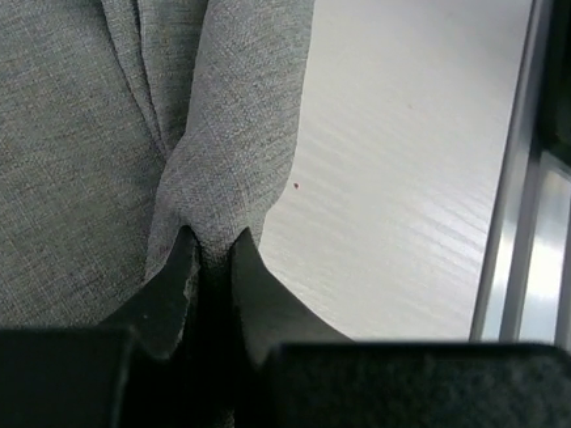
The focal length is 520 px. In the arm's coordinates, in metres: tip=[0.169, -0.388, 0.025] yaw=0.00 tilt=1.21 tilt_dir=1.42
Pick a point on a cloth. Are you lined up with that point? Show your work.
Cloth: pixel (49, 68)
Spot straight below the gripper: (214, 239)
Error right in the image ≈ -0.051 m
Error up in the image ≈ 0.056 m
Image right, in the arm's axes = (cos(yaw), sin(yaw)) = (cos(0.00), sin(0.00)) = (1.000, 0.000)
Image up, in the arm's axes = (-sin(yaw), cos(yaw)) = (0.000, 1.000)
Move = error right × image right + error up × image up = -0.051 × (1.000, 0.000) + 0.056 × (0.000, 1.000) = (-0.051, 0.056) m
Target = tip + move = (0.169, -0.388) + (-0.051, 0.056) = (0.118, -0.332) m
Length of the move = √((-0.051)² + 0.056²) = 0.076 m
Lined up (within 0.02 m)? 0.076 ≥ 0.02, so no
